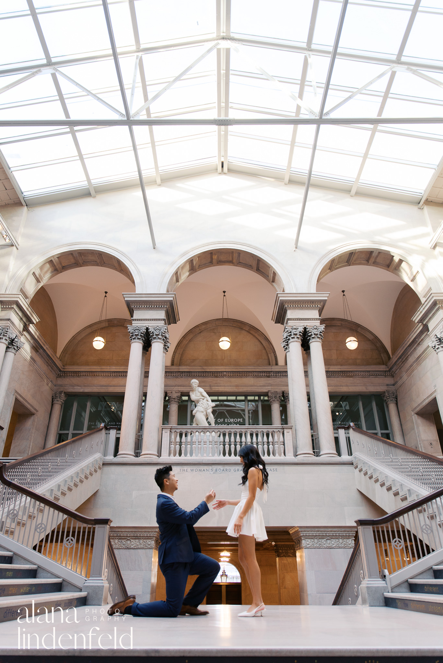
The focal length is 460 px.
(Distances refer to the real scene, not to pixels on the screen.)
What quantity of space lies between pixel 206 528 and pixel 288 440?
3206 millimetres

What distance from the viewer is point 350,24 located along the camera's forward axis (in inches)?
435

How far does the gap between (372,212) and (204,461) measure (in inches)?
406

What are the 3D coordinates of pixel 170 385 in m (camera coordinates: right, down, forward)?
(-2.21, 2.34, 19.84)

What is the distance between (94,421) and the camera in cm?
1983

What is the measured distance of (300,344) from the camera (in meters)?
13.9

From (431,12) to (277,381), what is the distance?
44.7 feet

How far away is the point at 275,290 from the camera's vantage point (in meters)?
19.5

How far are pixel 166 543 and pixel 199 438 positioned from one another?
823cm

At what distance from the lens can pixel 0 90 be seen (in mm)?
11031

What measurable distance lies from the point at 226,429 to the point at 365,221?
8657mm

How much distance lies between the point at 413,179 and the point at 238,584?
54.0ft

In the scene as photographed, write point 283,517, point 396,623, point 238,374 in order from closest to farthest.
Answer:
point 396,623, point 283,517, point 238,374

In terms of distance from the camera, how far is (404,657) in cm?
264

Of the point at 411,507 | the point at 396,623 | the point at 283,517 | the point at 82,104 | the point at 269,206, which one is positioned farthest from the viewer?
the point at 269,206

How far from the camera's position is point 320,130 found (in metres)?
14.5

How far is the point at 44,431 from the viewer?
61.5 feet

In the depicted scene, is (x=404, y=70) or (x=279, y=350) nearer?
(x=404, y=70)

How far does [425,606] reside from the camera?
16.4 feet

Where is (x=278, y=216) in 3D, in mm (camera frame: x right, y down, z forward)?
(2012, -4053, 16031)

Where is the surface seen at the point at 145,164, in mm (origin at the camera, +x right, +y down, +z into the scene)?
(-2667, -5912, 16141)

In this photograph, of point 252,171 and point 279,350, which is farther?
point 279,350
